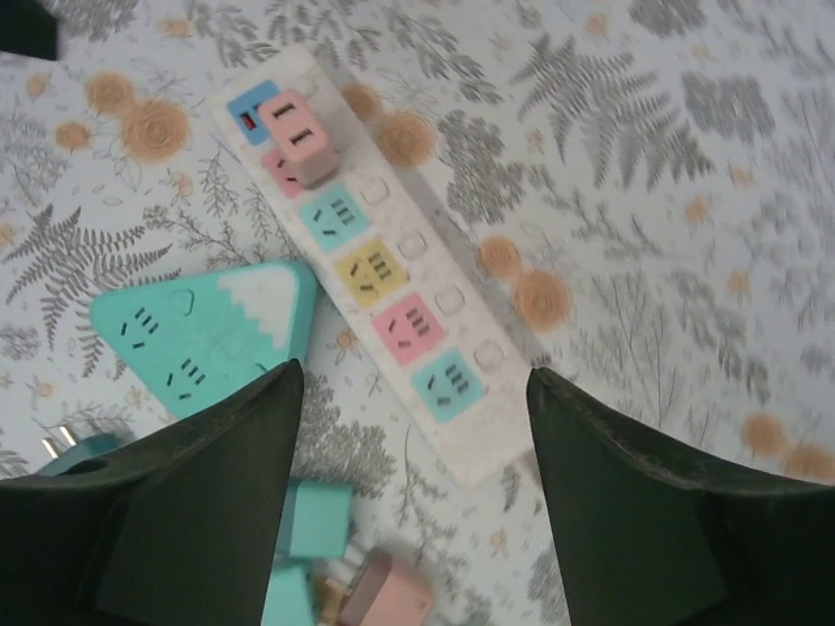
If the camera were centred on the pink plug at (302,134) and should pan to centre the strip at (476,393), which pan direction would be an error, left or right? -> left
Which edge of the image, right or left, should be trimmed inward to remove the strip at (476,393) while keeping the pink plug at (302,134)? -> right
